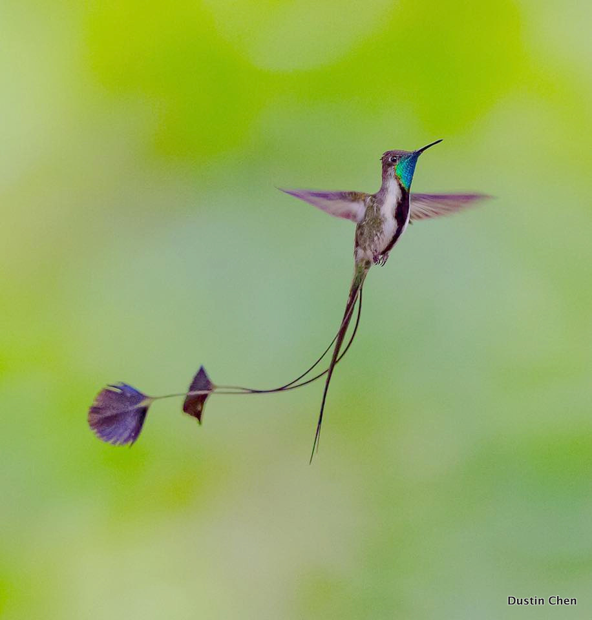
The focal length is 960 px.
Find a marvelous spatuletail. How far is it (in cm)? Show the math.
Pixel: (370, 250)
Edges: (114, 444), (441, 140)
Apparent size = sqrt((441 - 114)^2 + (444 - 140)^2) = 446 px
Physical size ≈ 17.5 cm
Distance from the camera = focal length * physical size / apparent size = 960 * 17.5 / 446 = 37.7 cm
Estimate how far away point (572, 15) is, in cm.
41.2
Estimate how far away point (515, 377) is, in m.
0.401
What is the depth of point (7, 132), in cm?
42.1
